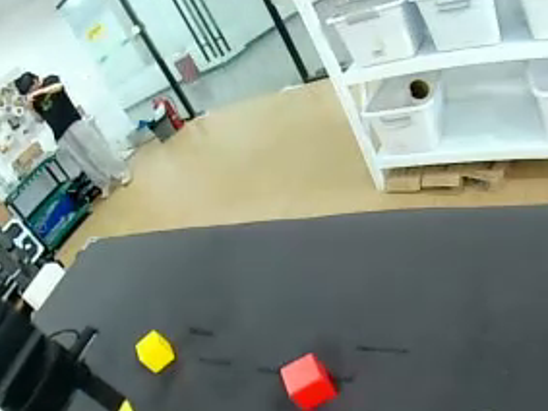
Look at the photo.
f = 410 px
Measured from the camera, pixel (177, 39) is 13.4 ft away.
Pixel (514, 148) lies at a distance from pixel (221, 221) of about 5.2 ft.
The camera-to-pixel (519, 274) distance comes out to 1.0 ft.
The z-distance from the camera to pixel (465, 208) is 1.3 ft.
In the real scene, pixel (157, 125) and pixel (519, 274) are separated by 15.2 ft, point to point.
